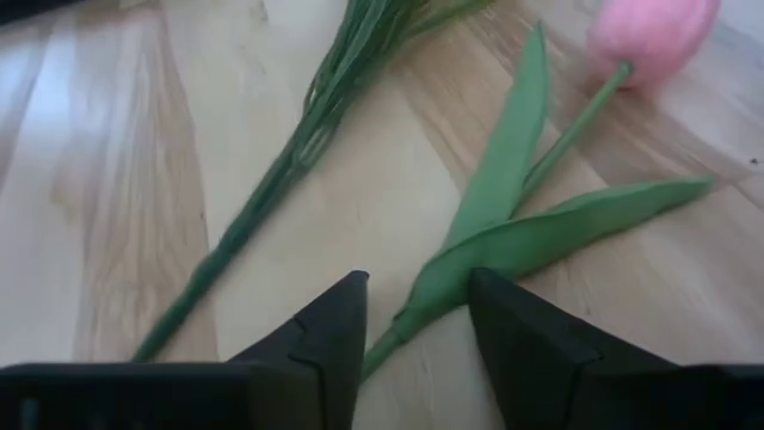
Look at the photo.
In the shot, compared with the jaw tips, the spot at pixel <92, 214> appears higher.
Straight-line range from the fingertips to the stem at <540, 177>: 4.5 cm.
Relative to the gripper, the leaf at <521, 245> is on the right.
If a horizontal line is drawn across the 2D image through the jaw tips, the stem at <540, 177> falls above it.
